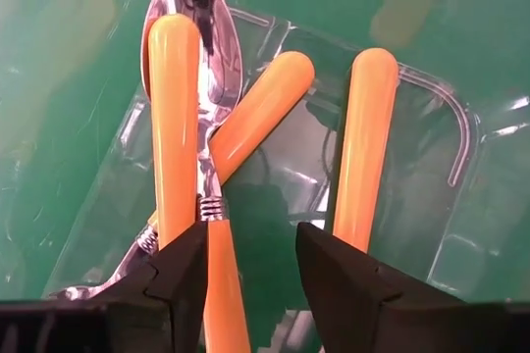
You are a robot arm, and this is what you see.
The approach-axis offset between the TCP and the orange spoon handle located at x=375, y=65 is 2.6 cm.
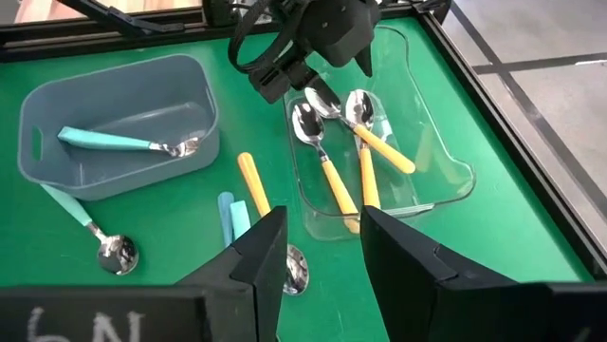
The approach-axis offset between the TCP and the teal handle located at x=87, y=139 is 28.1 cm.
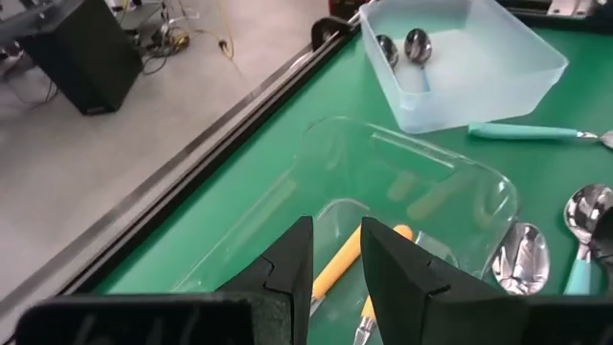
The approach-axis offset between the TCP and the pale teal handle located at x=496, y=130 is 25.9 cm.
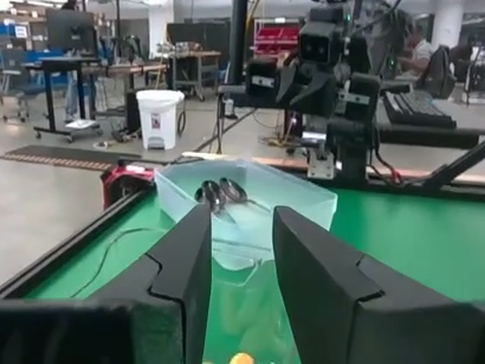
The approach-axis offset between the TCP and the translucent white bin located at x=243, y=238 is 31.6 cm.
